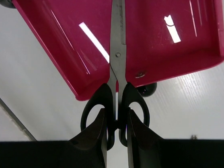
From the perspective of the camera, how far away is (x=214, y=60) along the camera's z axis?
152 mm

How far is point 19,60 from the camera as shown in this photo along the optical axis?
1.028ft

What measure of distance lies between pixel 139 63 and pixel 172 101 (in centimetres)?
8.9

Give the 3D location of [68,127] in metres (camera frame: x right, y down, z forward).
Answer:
(-0.096, 0.096, 0.350)

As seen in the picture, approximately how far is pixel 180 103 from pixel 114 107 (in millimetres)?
169

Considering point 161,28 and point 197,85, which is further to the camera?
point 197,85

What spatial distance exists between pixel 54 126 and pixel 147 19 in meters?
0.294

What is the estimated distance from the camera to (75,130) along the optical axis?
0.348 m

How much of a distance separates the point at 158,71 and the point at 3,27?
282 mm

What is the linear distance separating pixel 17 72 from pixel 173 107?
1.015ft

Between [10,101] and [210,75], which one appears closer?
[210,75]

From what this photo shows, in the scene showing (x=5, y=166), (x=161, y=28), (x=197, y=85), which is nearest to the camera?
(x=5, y=166)

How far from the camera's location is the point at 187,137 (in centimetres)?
28.2

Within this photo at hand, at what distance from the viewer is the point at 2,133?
0.415m

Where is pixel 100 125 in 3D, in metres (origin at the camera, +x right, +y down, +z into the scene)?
(-0.007, 0.026, 0.098)

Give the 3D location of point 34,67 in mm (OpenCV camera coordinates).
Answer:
(-147, -32, 310)

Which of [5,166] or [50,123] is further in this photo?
[50,123]

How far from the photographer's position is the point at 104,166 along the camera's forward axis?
7.4 centimetres

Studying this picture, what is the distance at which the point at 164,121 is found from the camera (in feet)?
0.924

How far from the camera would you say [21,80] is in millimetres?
333

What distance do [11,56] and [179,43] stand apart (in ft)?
1.001

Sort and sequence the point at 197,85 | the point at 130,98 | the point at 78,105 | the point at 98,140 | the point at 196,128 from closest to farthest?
the point at 98,140 < the point at 130,98 < the point at 197,85 < the point at 196,128 < the point at 78,105

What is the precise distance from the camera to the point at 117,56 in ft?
0.432
